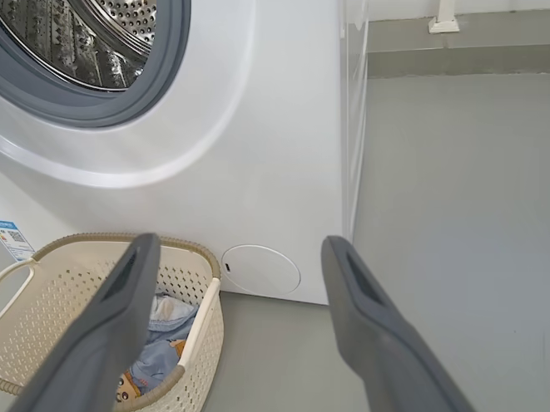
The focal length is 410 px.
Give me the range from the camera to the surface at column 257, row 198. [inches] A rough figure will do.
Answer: ~17 inches
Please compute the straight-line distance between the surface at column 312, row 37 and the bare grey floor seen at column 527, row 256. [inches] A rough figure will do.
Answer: ~18 inches
